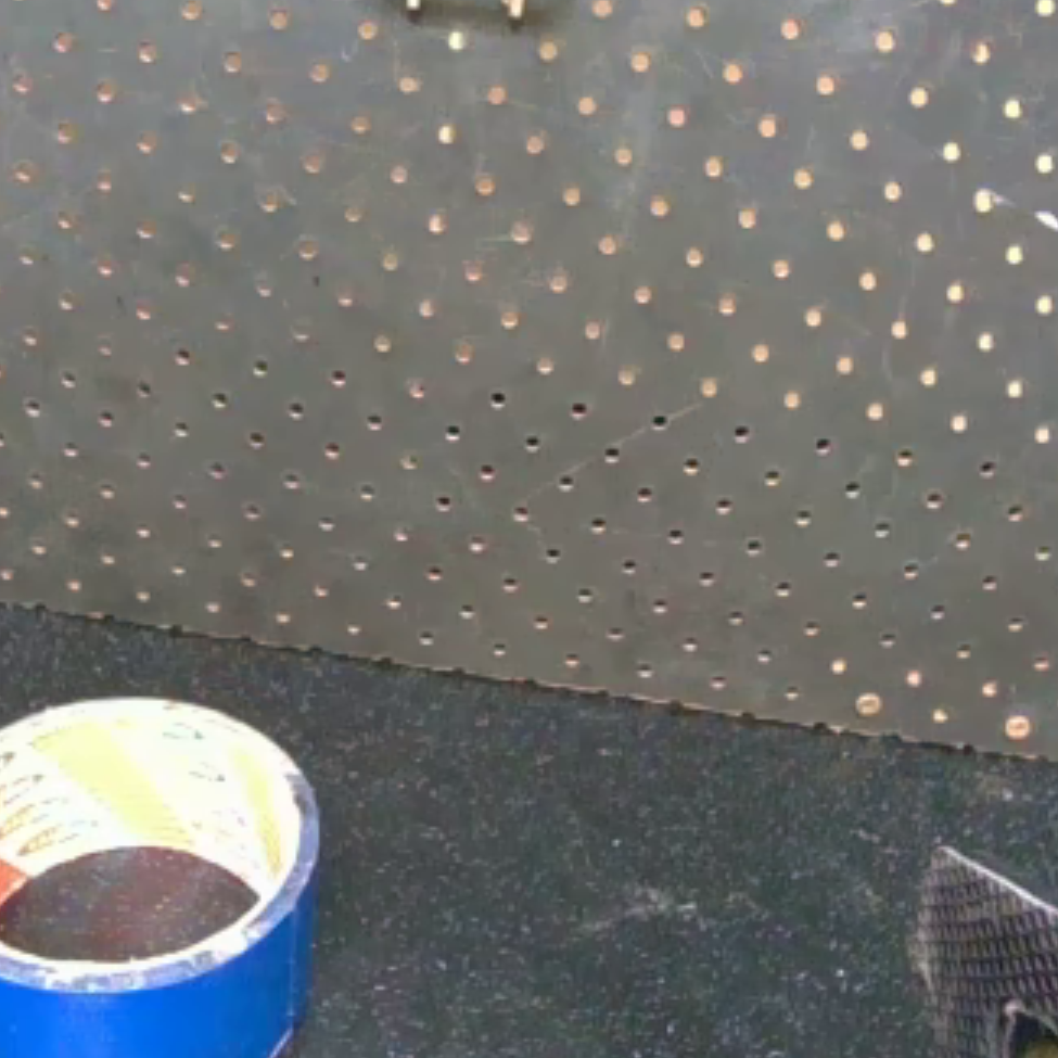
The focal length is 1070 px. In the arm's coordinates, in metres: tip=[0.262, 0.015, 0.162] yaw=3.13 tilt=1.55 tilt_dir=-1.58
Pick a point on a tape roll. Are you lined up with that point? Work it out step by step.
Tape roll: at (115, 1017)
Going straight down, the gripper lands: below the picture
Gap right in the picture ≈ -0.050 m
Gap up in the picture ≈ 0.063 m
Picture right, in the arm's axes = (cos(yaw), sin(yaw)) = (cos(3.13), sin(3.13)) = (-1.000, 0.012)
Picture up, in the arm's axes = (-sin(yaw), cos(yaw)) = (-0.012, -1.000)
Move = gap right × picture right + gap up × picture up = -0.050 × (-1.000, 0.012) + 0.063 × (-0.012, -1.000) = (0.049, -0.064) m
Target = tip + move = (0.262, 0.015) + (0.049, -0.064) = (0.311, -0.049) m
Length of the move = √(0.049² + (-0.064)²) = 0.081 m
Lined up (within 0.02 m)? 0.081 ≥ 0.02, so no
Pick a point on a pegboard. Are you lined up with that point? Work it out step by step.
Pegboard: at (782, 340)
Going straight down, the gripper lands: below the picture
Gap right in the picture ≈ 0.106 m
Gap up in the picture ≈ 0.238 m
Picture right, in the arm's axes = (cos(yaw), sin(yaw)) = (cos(3.13), sin(3.13)) = (-1.000, 0.012)
Picture up, in the arm's axes = (-sin(yaw), cos(yaw)) = (-0.012, -1.000)
Move = gap right × picture right + gap up × picture up = 0.106 × (-1.000, 0.012) + 0.238 × (-0.012, -1.000) = (-0.109, -0.237) m
Target = tip + move = (0.262, 0.015) + (-0.109, -0.237) = (0.153, -0.222) m
Length of the move = √((-0.109)² + (-0.237)²) = 0.261 m
Lined up (within 0.02 m)? 0.261 ≥ 0.02, so no
